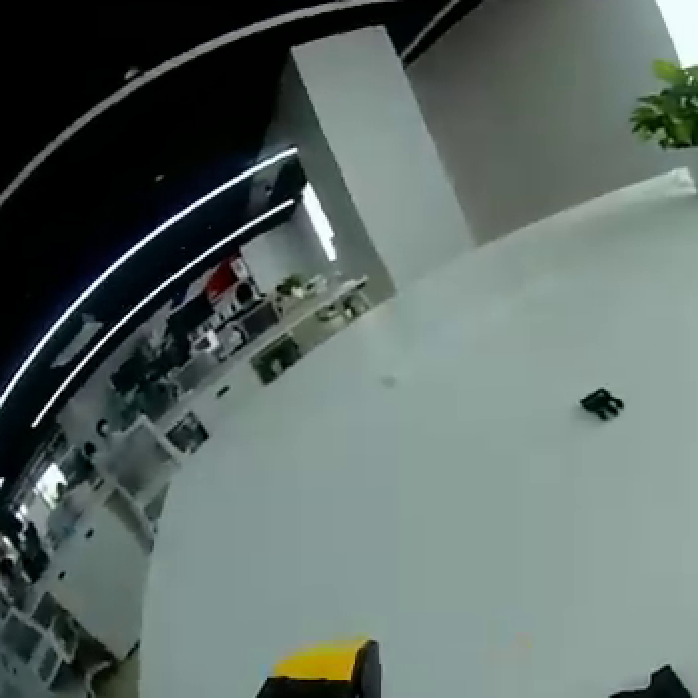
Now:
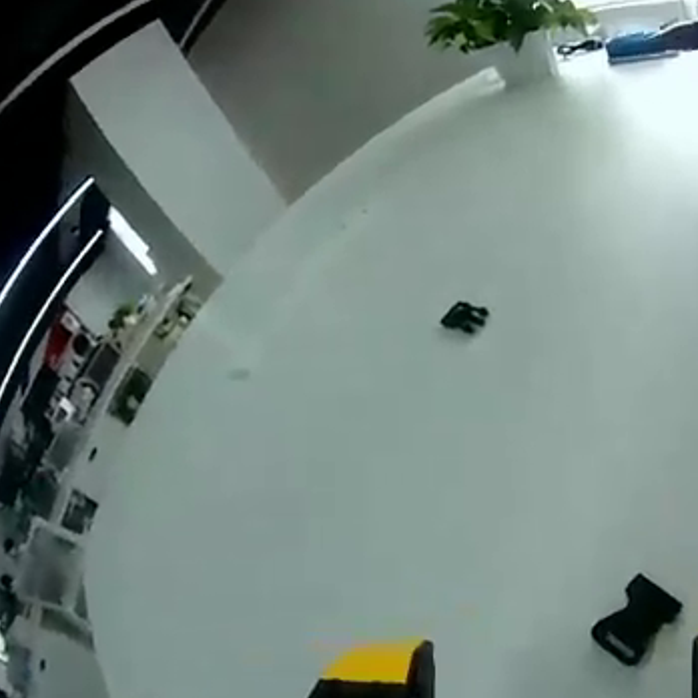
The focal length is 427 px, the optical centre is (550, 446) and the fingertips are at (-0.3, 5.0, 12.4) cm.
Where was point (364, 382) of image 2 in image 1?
[494, 432]
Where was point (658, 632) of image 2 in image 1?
out of view
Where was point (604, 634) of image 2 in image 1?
out of view
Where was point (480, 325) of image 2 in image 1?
[613, 415]
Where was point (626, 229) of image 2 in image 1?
out of view
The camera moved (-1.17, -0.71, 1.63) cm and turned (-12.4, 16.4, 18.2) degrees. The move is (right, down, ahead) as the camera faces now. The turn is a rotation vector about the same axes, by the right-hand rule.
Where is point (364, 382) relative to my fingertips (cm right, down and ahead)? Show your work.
Same point in image 1: (494, 432)
Lens distortion: too large to triangulate
Estimated depth ~ 25.9 cm
Right of the camera ~ -12.3 cm
Down from the camera ~ -4.2 cm
From the fingertips = (right, down, depth) - fingertips = (-12.3, -4.2, 25.9) - (-0.3, 5.0, 12.4) = (-12.0, -9.2, 13.5) cm
Would the fingertips close on that exact spot? no
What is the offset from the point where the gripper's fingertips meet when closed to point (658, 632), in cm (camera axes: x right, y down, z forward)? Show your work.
Same point in image 1: out of view, so can't triangulate
Estimated depth ~ 13.4 cm
Right of the camera ~ 3.7 cm
Down from the camera ~ 6.4 cm
From the fingertips = (right, down, depth) - fingertips = (3.7, 6.4, 13.4) - (-0.3, 5.0, 12.4) = (4.0, 1.4, 1.0) cm
Would the fingertips close on that exact spot? maybe
